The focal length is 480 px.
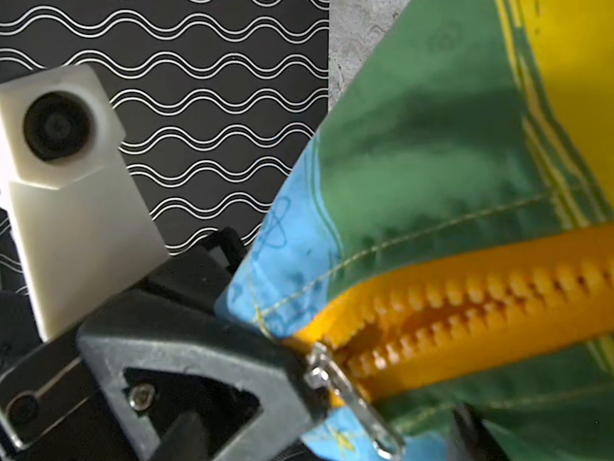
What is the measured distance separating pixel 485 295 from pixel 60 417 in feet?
0.419

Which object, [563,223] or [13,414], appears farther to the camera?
[13,414]

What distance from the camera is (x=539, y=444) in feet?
0.272

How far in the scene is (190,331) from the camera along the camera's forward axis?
127mm

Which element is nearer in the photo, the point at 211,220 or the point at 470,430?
the point at 470,430

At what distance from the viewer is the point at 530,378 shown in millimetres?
81

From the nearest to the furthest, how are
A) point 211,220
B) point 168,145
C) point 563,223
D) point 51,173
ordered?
point 563,223, point 51,173, point 168,145, point 211,220

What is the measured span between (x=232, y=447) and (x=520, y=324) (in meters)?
0.080

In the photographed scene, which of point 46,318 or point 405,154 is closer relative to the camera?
point 405,154

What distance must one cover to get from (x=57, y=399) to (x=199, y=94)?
0.468 meters

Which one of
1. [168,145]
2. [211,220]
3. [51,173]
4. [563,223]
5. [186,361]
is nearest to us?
[563,223]

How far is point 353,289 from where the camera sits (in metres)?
0.096

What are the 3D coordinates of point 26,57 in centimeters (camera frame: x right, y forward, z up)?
(-29.8, 50.2, 17.5)

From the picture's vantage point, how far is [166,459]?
8.4 centimetres

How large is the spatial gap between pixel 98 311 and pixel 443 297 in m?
0.112

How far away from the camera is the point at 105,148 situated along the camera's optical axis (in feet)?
0.535

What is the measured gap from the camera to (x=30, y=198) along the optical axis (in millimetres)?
150

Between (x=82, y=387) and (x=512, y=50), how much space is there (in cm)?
14.5

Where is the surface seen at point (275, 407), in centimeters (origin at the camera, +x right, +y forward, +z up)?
(-0.7, 11.2, -3.6)

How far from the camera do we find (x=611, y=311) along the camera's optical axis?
0.240ft

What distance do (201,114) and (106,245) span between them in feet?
1.425

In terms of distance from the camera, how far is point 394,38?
107 millimetres

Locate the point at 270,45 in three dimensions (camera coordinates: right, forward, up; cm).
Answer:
(-4.6, 57.4, 21.7)
